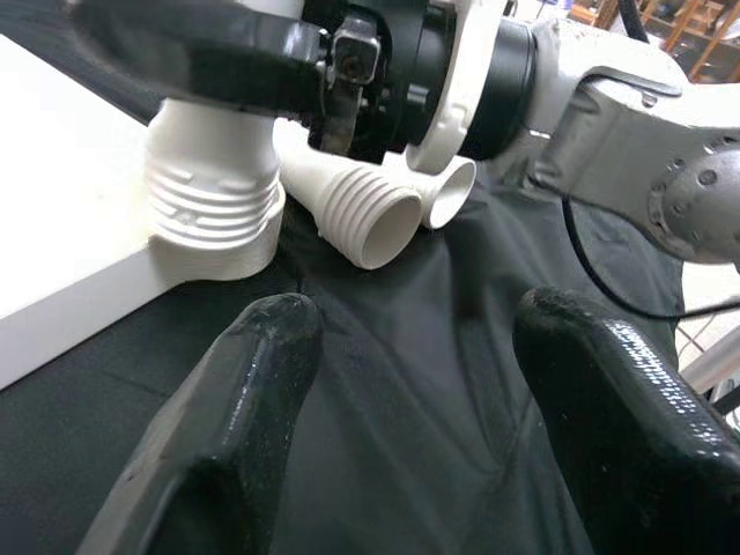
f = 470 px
### Tell which is farther away: the point at x=34, y=352 or the loose legs seen at x=359, y=209.
The loose legs seen at x=359, y=209, I'd say.

### What distance separates the point at x=267, y=364 from the camera, in cm?
Looks like 7.0 cm.

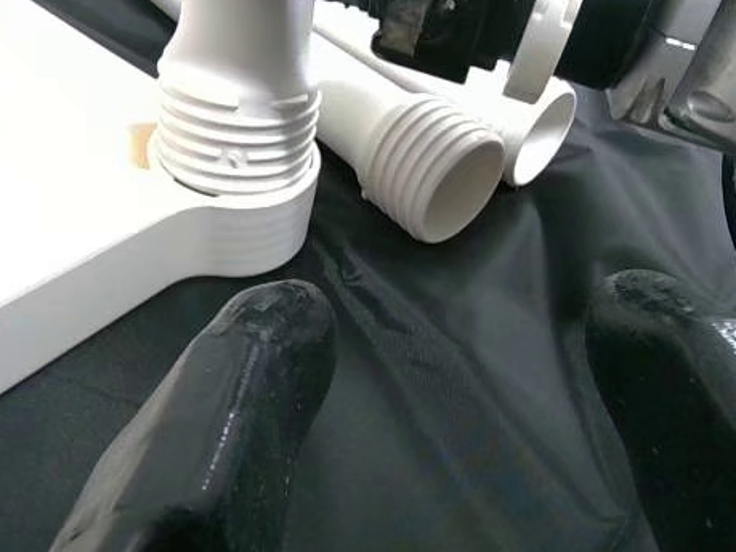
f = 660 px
### Tell which is farther away: the point at x=549, y=52 or the point at x=45, y=350.
The point at x=45, y=350, I'd say.

### What distance separates the ribbed socket collar seen at x=238, y=130 from the camera, in cm?
Looks like 19.6 cm.

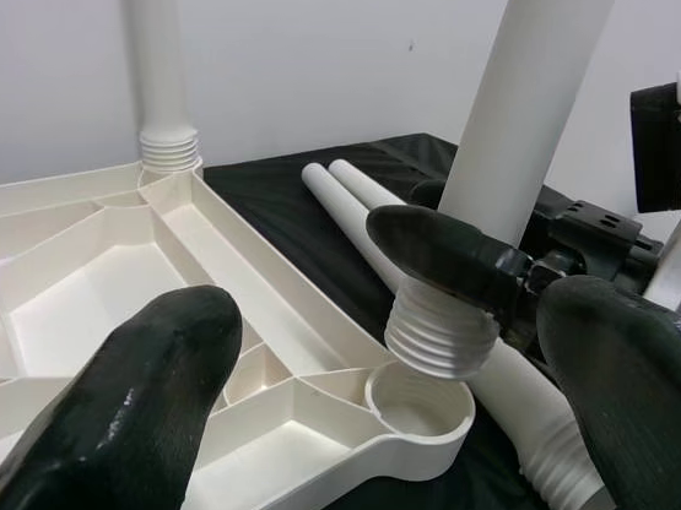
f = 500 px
### Tell which is farther away: the point at x=178, y=309 or the empty corner socket seen at x=421, y=407.
The empty corner socket seen at x=421, y=407, I'd say.

### What distance separates the point at x=173, y=282 from the camera, in cm?
Looks like 34.7 cm.

